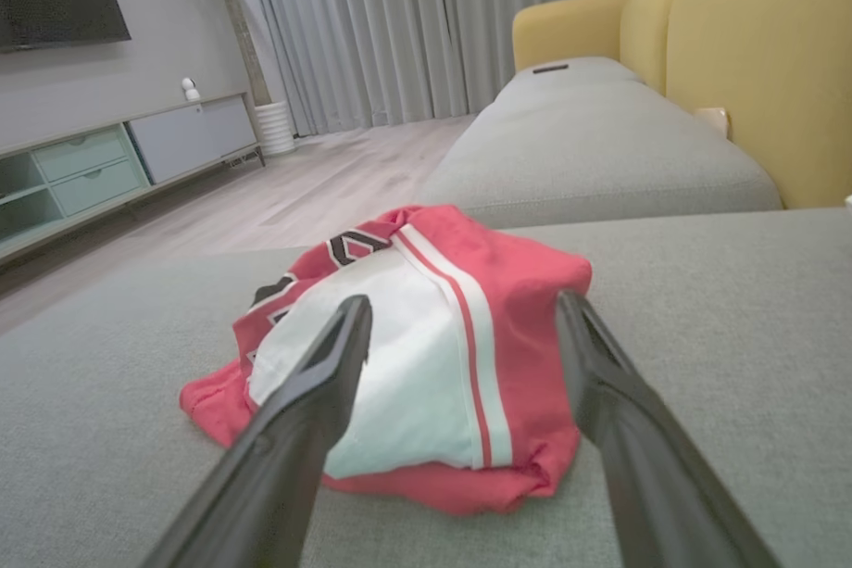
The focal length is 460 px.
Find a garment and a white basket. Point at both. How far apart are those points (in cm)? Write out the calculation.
Garment: at (458, 441), depth: about 18.8 cm
White basket: at (277, 143), depth: about 341.1 cm
Difference in the image plane: about 169.9 cm
Depth difference = 341.1 - 18.8 = 322.3 cm
Distance = sqrt(difference in the image plane^2 + depth difference^2) = sqrt(169.9^2 + 322.3^2) = 364.3 cm
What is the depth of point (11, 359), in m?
0.400
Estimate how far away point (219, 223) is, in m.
2.040
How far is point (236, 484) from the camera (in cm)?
6.1
